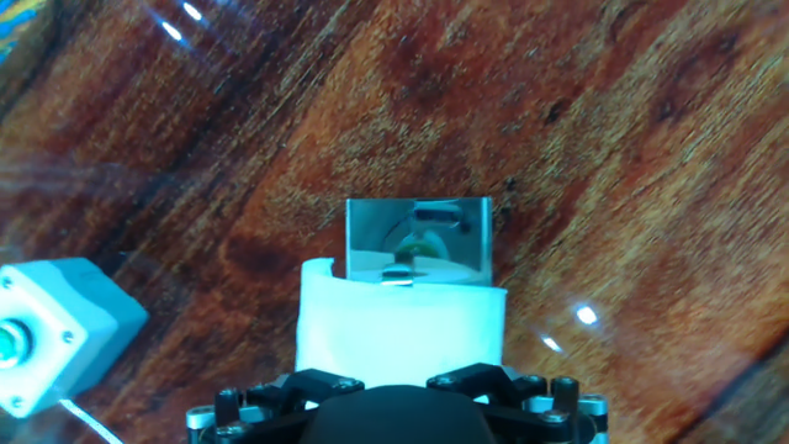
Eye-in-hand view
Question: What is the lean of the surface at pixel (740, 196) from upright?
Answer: Roughly 90°

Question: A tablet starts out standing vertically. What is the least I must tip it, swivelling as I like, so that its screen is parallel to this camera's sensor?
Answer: Roughly 84°

